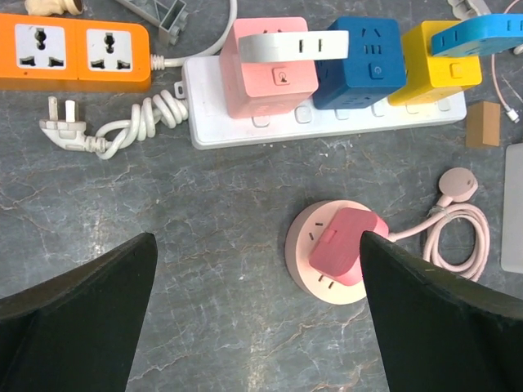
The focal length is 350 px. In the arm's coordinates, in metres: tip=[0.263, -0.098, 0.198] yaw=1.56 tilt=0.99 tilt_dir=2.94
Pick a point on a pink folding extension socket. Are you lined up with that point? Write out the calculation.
Pink folding extension socket: pixel (269, 87)
Spot straight below the gripper: (202, 232)
Error right in the image ~ 0.037 m
Error up in the image ~ 0.107 m
Image right, in the arm's axes = (cos(yaw), sin(yaw)) = (cos(1.56), sin(1.56)) = (0.011, 1.000)
Image up, in the arm's axes = (-sin(yaw), cos(yaw)) = (-1.000, 0.011)
Move = error right * image right + error up * image up = 0.037 * (0.011, 1.000) + 0.107 * (-1.000, 0.011) = (-0.107, 0.038) m
Goal = tip + move = (0.263, -0.098) + (-0.107, 0.038) = (0.156, -0.060) m
Distance to move = sqrt((-0.107)**2 + 0.038**2) = 0.114 m
Lined up (within 0.02 m)? 0.114 >= 0.02, so no
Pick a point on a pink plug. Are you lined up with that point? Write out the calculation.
Pink plug: pixel (333, 259)
Spot straight below the gripper: (202, 232)
Error right in the image ~ 0.101 m
Error up in the image ~ -0.022 m
Image right, in the arm's axes = (cos(yaw), sin(yaw)) = (cos(1.56), sin(1.56)) = (0.011, 1.000)
Image up, in the arm's axes = (-sin(yaw), cos(yaw)) = (-1.000, 0.011)
Move = error right * image right + error up * image up = 0.101 * (0.011, 1.000) + (-0.022) * (-1.000, 0.011) = (0.023, 0.101) m
Goal = tip + move = (0.263, -0.098) + (0.023, 0.101) = (0.286, 0.003) m
Distance to move = sqrt(0.023**2 + 0.101**2) = 0.104 m
Lined up (within 0.02 m)? 0.104 >= 0.02, so no
